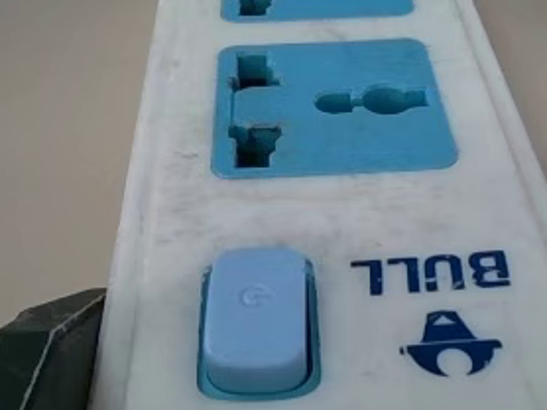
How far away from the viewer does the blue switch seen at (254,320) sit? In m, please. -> The blue switch seen at (254,320) sits about 0.078 m away.
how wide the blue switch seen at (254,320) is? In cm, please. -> 1.2 cm or so.
